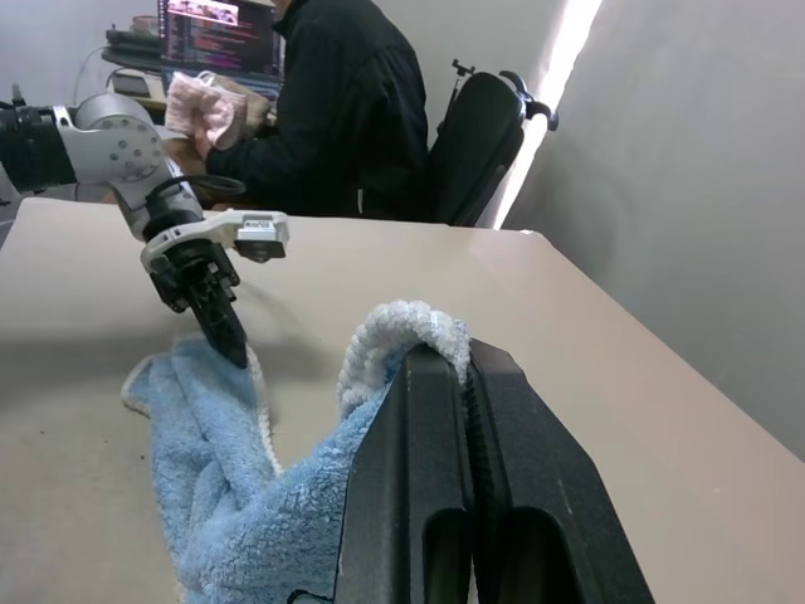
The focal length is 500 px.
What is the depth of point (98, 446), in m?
0.34
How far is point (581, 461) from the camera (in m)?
0.07
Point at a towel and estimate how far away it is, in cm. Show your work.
Pixel: (196, 100)
Edges: (168, 94), (245, 124)
Span in the image = √((245 − 168)² + (124 − 94)²) = 83 px
Real span ≈ 16.8 cm
Distance from the camera = focal length × real span / span in the image = 500 × 16.8 / 83 = 101.2 cm
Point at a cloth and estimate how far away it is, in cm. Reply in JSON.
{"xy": [205, 446], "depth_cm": 33.4}
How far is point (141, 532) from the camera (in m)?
0.30
